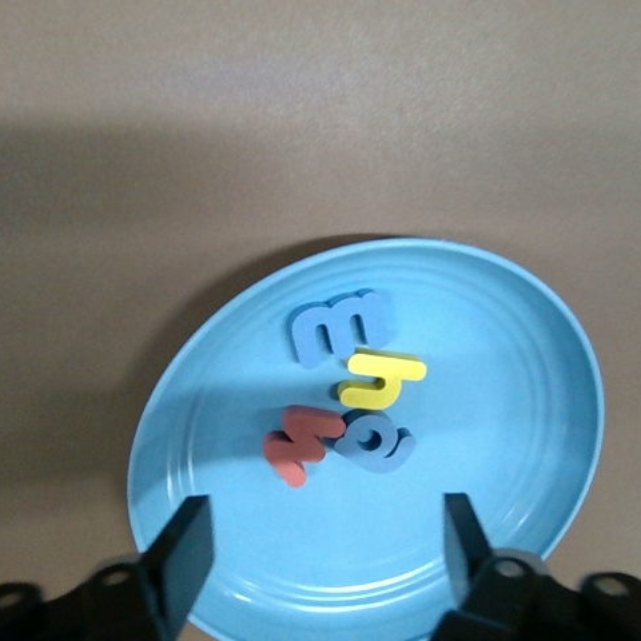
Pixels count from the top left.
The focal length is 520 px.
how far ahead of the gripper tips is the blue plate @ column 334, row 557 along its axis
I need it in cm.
6.8 cm.
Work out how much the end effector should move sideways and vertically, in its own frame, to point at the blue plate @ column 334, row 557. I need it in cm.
0.1 cm left, 5.7 cm down.
